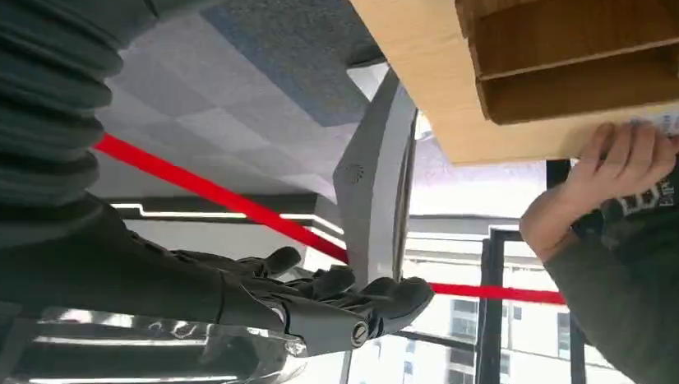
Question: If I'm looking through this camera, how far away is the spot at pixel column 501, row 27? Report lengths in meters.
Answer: around 0.224 metres

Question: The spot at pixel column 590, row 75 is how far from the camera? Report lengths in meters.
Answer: around 0.207 metres

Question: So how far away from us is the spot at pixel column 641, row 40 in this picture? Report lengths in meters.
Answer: around 0.176 metres

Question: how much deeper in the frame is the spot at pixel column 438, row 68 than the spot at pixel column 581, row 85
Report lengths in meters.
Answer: around 0.182 metres

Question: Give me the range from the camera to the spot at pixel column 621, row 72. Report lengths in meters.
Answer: around 0.199 metres

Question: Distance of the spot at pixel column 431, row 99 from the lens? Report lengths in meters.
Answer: around 0.442 metres

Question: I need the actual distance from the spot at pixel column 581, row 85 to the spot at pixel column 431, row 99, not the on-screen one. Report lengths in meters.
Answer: around 0.242 metres

